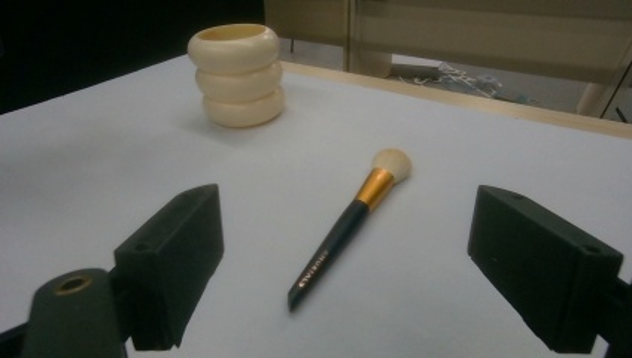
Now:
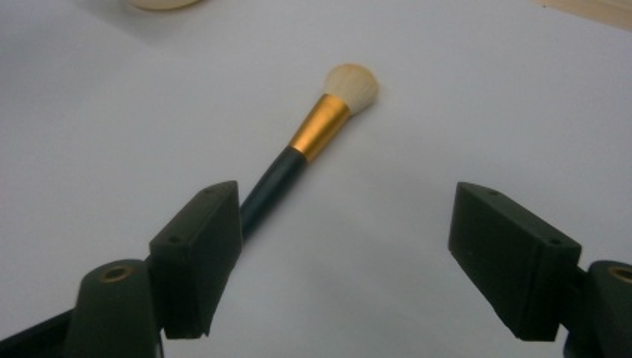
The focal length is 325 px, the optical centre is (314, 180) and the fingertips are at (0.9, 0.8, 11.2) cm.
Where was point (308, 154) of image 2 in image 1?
[369, 205]
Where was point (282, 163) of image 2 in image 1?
[351, 210]
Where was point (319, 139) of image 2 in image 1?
[375, 196]
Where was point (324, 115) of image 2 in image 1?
[377, 180]
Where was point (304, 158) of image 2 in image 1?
[367, 208]
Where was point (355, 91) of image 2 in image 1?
[396, 166]
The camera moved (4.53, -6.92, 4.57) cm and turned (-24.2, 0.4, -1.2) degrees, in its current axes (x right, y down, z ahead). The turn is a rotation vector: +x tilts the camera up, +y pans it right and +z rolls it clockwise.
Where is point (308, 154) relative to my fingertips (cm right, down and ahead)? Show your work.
Same point in image 1: (369, 205)
Lens distortion: small
With the camera's turn undone = (369, 205) rotated by (24.2, -0.4, 1.2) degrees = (371, 64)
Shift in y = 64 − 154 = -90 px
Pixels from centre = 64 − 180 = -116 px
Depth = (focal length × move down − pixels from centre × move ahead) / shift = (325 × (-6.92) − (-116) × 4.57) / (-90) = (-2249 − (-530.12)) / (-90) = -1718.88 / (-90) = 19.1 cm
Right of the camera = (x − centre x) × depth / focal length = (308 − 314) × 19.1 / 325 = -0.4 cm
Down from the camera = (y − centre y) × depth / focal length = (154 − 180) × 19.1 / 325 = -1.5 cm
From the fingertips = (right, down, depth) − fingertips = (-0.4, -1.5, 19.1) − (0.9, 0.8, 11.2) = (-1.3, -2.3, 7.9) cm
Is that point where the fingertips would close? no
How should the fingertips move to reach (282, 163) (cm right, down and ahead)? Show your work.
Same point in image 1: (351, 210)
Lens distortion: small
With the camera's turn undone = (351, 210) rotated by (24.2, -0.4, 1.2) degrees = (351, 69)
Shift in y = 69 − 163 = -94 px
Pixels from centre = 69 − 180 = -111 px
Depth = (focal length × move down − pixels from centre × move ahead) / shift = (325 × (-6.92) − (-111) × 4.57) / (-94) = (-2249 − (-507.27)) / (-94) = -1741.73 / (-94) = 18.5 cm
Right of the camera = (x − centre x) × depth / focal length = (282 − 314) × 18.5 / 325 = -1.8 cm
Down from the camera = (y − centre y) × depth / focal length = (163 − 180) × 18.5 / 325 = -1.0 cm
From the fingertips = (right, down, depth) − fingertips = (-1.8, -1.0, 18.5) − (0.9, 0.8, 11.2) = (-2.7, -1.8, 7.3) cm
Is that point where the fingertips would close? no
